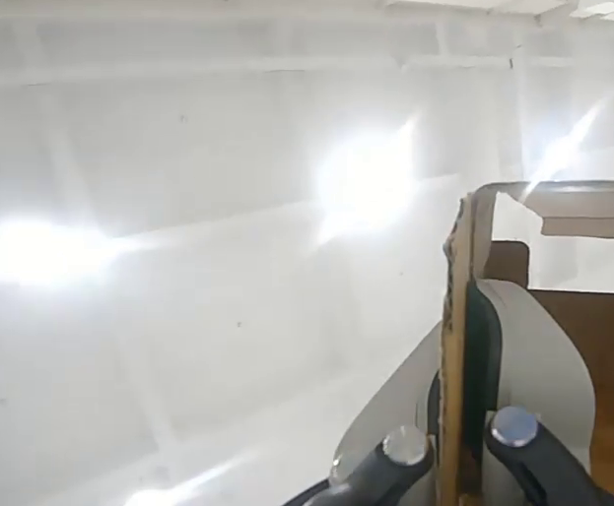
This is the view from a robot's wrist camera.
depth of the point at <598, 85> relative to the point at <69, 404>, how much more 0.74 m more distance.
In this photo, does the point at <239, 53> lie less than 1.7 m from the point the shot was taken from? No
what is distance of the point at <88, 236> to the camera It's roughly 3.76 m from the lens.
Need depth of the point at <193, 271> from the camera. 3.88 m.
What is the depth value of the point at <474, 118>? Close to 4.29 m.
What's the range from the camera to the point at <93, 276>? It's roughly 3.78 m from the lens.
